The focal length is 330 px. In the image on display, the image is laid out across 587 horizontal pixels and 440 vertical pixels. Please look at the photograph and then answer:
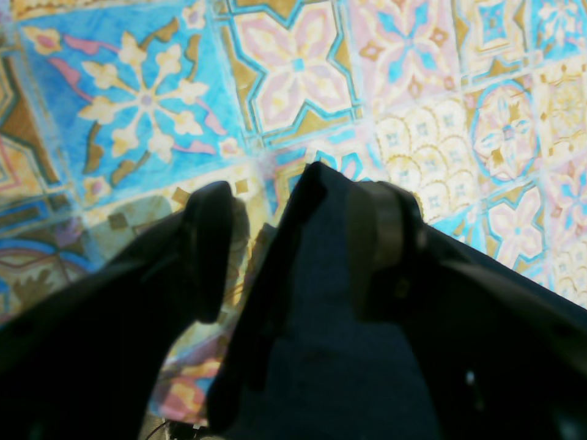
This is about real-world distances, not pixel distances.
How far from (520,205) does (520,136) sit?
6.0 centimetres

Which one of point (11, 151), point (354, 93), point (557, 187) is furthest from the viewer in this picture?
point (557, 187)

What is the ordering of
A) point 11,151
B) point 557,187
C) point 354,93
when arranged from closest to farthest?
point 11,151, point 354,93, point 557,187

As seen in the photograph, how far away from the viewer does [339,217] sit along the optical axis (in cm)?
18.5

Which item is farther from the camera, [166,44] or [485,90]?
[485,90]

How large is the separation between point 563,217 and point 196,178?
0.345 meters

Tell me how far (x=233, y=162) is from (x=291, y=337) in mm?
102

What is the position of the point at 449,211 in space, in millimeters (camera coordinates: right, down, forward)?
(122, -6, 258)

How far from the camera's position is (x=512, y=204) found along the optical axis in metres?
0.286

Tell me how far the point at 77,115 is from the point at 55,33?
0.038 meters

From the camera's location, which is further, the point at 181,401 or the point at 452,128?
the point at 452,128

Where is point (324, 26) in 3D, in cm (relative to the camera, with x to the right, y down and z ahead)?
(1.9, -11.9, 20.5)

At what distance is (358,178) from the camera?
220 millimetres

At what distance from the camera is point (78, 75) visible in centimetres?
16.1

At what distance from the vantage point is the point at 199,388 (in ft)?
0.581

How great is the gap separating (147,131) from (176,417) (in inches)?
6.05

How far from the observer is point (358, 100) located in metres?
0.218

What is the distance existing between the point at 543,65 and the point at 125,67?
335 mm

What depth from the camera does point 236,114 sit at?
0.188 meters

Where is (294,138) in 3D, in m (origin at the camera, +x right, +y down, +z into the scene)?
(0.001, -0.049, 0.202)

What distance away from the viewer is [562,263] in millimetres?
323

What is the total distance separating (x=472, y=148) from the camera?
26.2cm
